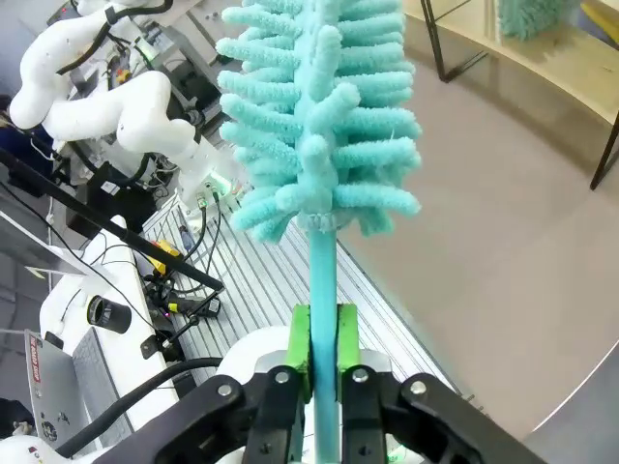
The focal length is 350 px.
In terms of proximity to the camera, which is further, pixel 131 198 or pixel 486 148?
pixel 131 198

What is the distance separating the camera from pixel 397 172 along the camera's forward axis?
0.109m

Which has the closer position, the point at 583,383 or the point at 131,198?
the point at 583,383

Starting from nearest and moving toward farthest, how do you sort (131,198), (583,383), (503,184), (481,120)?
(583,383)
(503,184)
(481,120)
(131,198)

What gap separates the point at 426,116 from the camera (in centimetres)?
66.6

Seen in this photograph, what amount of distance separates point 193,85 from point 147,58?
628 millimetres

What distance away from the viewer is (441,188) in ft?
1.937

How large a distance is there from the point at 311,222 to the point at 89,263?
1.142 meters

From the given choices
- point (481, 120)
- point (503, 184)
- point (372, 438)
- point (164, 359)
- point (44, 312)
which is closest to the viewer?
point (372, 438)

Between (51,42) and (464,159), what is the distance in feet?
3.043

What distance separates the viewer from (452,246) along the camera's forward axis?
1.775ft

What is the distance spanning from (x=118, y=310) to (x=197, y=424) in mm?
867

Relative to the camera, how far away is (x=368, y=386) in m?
0.093

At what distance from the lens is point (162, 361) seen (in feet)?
2.429

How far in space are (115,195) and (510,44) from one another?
226.5cm

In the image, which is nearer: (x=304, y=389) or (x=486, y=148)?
(x=304, y=389)

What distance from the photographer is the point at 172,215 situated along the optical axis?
1.071 metres

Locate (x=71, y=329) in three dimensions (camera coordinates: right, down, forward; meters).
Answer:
(-0.767, 0.289, 0.915)

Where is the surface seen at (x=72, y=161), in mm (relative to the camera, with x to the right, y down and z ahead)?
(-1939, -633, 2345)

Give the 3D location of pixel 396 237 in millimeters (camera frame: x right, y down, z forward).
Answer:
(149, -3, 589)

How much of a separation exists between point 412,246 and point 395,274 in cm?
5.5

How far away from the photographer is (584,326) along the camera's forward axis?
39.5 cm

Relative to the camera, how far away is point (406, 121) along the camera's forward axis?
0.102m
